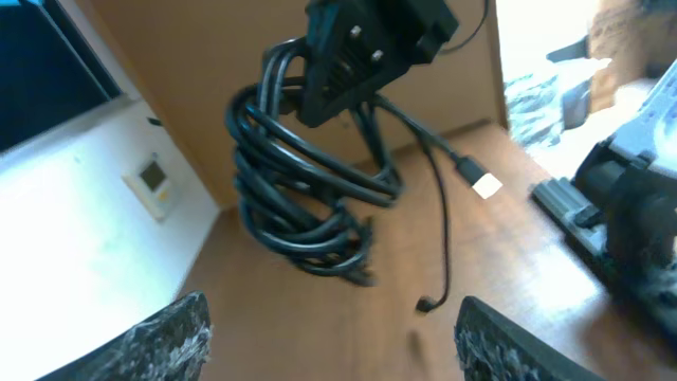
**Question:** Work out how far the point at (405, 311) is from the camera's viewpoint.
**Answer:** Approx. 49.7 cm.

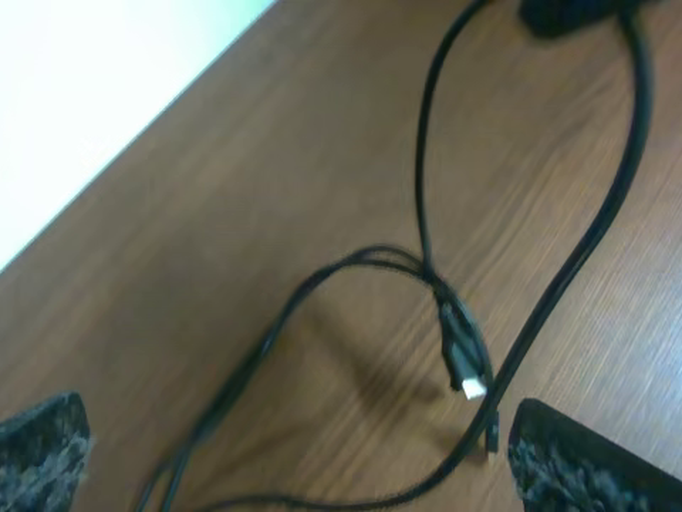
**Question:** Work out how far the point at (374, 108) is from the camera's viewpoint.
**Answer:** Approx. 48.1 cm.

